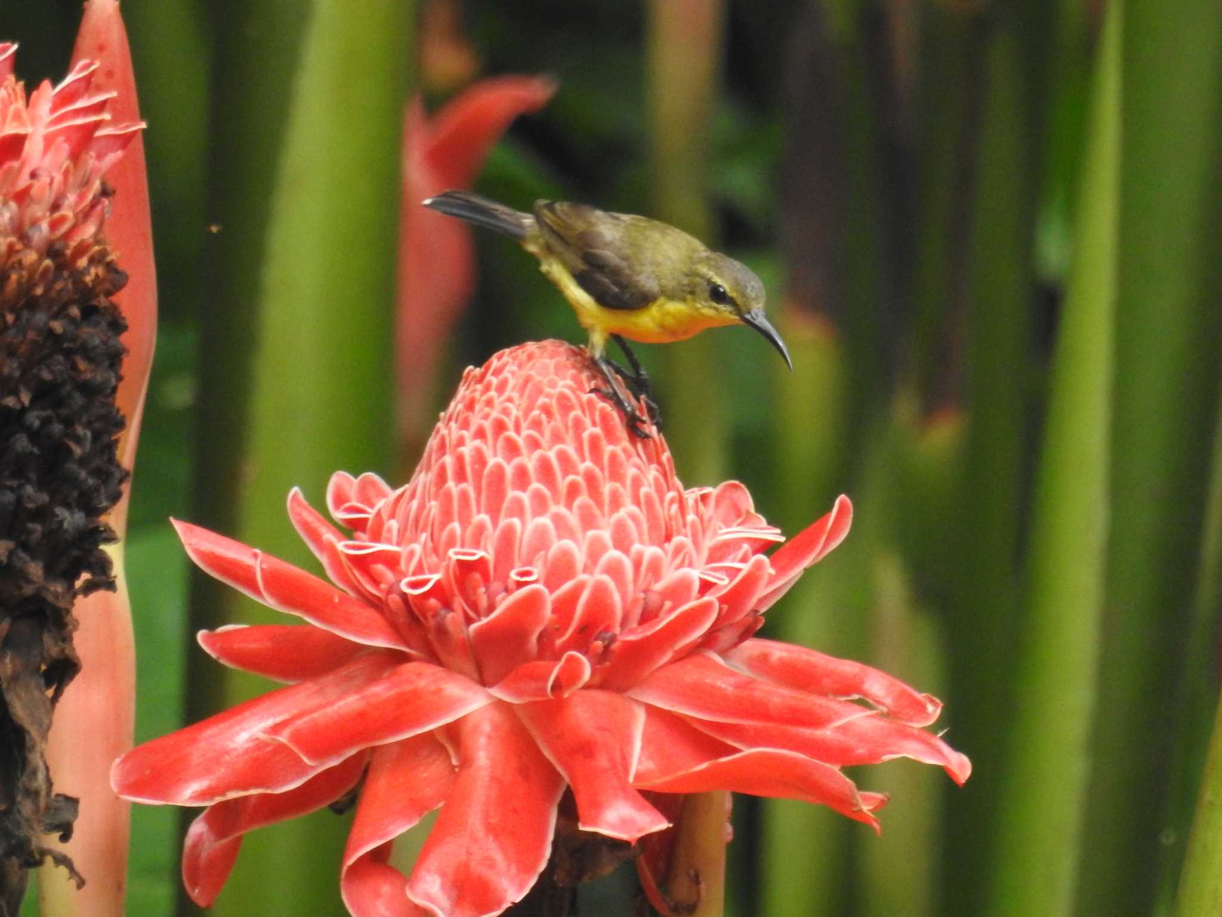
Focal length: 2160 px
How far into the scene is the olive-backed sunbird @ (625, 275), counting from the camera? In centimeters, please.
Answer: 63.7 cm.
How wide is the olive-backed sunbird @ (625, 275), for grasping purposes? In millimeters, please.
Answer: 44 mm.
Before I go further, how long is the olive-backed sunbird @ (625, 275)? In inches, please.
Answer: 4.6 in.
